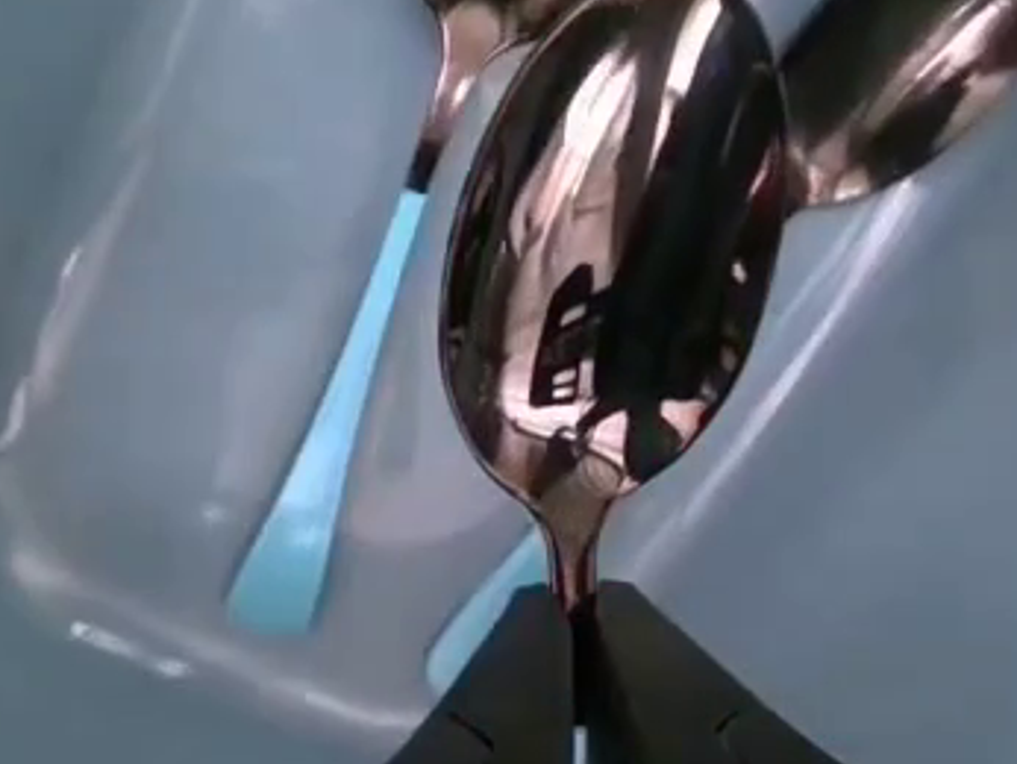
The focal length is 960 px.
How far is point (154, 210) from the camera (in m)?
0.191
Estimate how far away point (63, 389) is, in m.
0.204
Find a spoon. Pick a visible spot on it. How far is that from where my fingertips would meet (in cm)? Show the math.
Where the fingertips would meet: at (546, 630), depth ≈ 10.9 cm
Spoon: at (621, 215), depth ≈ 9.4 cm
Ahead = object depth - fingertip depth = 9.4 - 10.9 = -1.5 cm
Right of the fingertips ≈ 0.6 cm
Down from the fingertips ≈ -4.3 cm
Straight-line distance = sqrt(ahead^2 + right^2 + down^2) = sqrt((-1.5)^2 + 0.6^2 + (-4.3)^2) = 4.6 cm
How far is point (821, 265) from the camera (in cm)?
19.6
